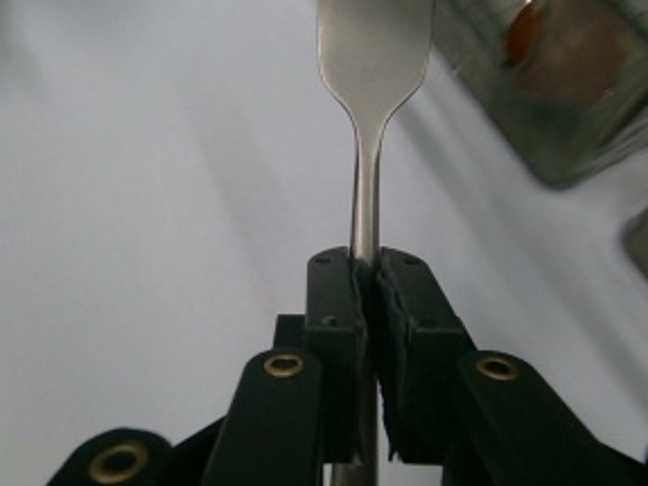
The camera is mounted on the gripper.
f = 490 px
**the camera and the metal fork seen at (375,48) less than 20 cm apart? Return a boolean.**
true

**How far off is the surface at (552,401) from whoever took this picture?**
6.4 cm

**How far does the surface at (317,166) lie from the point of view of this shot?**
19.4 cm

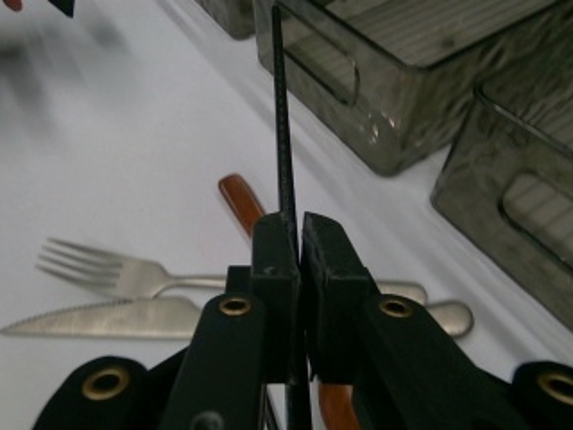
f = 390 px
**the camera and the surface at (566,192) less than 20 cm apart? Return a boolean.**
true

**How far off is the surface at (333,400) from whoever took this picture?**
15.3 cm

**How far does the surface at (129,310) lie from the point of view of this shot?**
19.2 cm

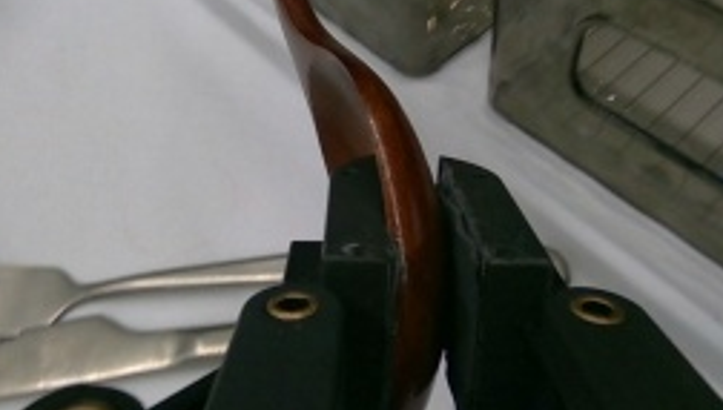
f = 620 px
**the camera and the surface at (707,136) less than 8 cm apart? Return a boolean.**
false

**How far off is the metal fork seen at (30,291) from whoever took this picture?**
19.7 cm

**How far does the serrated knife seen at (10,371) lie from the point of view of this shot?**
18.3 cm

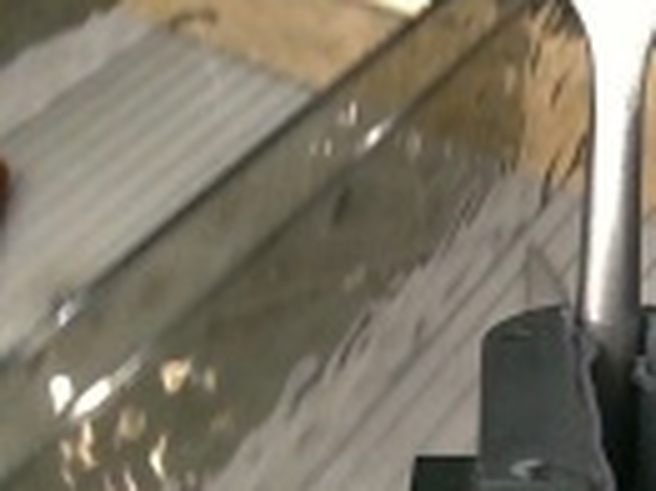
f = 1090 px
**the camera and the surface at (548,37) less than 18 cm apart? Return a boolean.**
false

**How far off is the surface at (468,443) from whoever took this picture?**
26.3 cm

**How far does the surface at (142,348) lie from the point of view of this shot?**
22.4 cm

